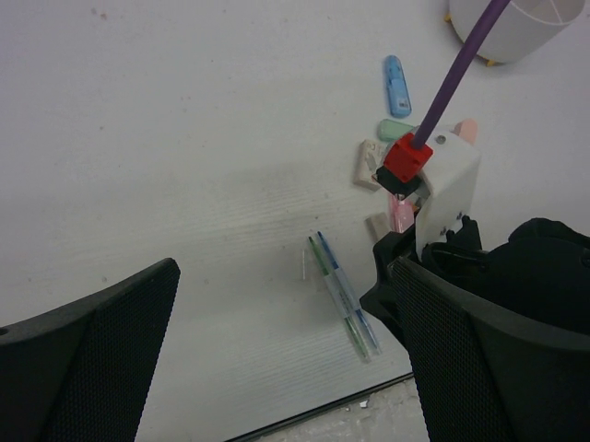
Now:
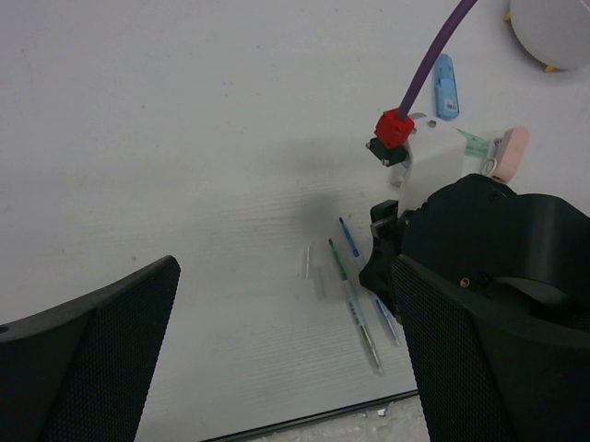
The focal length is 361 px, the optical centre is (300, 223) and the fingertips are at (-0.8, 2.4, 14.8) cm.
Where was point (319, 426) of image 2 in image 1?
[304, 425]
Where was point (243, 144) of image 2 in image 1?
[206, 157]
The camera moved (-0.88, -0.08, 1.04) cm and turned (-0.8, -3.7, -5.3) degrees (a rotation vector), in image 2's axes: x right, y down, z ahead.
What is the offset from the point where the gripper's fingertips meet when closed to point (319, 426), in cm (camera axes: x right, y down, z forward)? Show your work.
In image 1: (304, 425)
Lens distortion: small
Corrected for the turn = (304, 425) rotated by (0.8, 3.7, 5.3) degrees = (309, 419)
Disparity in x = 309 − 319 = -10 px
Pixels from centre = 309 − 300 = 9 px
Depth = (focal length × move right − pixels from centre × move ahead) ÷ disparity = (361 × (-0.88) − 9 × 1.04) ÷ (-10) = (-317.68 − 9.36) ÷ (-10) = -327.04 ÷ (-10) = 32.7 cm
Right of the camera ≈ 1.7 cm
Down from the camera ≈ 18.6 cm
Offset = (right, down, depth) − fingertips = (1.7, 18.6, 32.7) − (-0.8, 2.4, 14.8) = (2.5, 16.2, 17.9) cm
Would the fingertips close on that exact spot? no
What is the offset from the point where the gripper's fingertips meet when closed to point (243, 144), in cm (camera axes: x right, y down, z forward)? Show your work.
In image 1: (206, 157)
Lens distortion: small
Corrected for the turn = (206, 157) rotated by (0.8, 3.7, 5.3) degrees = (237, 145)
Disparity in x = 237 − 243 = -6 px, too small to triangulate
Depth by eye ≈ 37.6 cm
Right of the camera = (x − centre x) × depth ÷ focal length = (243 − 300) × 37.6 ÷ 361 = -5.9 cm
Down from the camera = (y − centre y) × depth ÷ focal length = (144 − 223) × 37.6 ÷ 361 = -8.2 cm
Offset = (right, down, depth) − fingertips = (-5.9, -8.2, 37.6) − (-0.8, 2.4, 14.8) = (-5.1, -10.6, 22.8) cm
Would the fingertips close on that exact spot? no
